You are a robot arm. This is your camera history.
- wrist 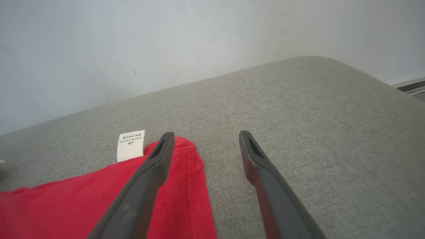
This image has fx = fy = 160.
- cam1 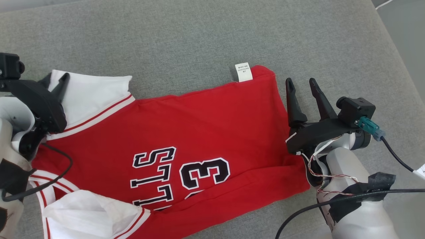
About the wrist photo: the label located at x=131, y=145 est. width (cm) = 2.5
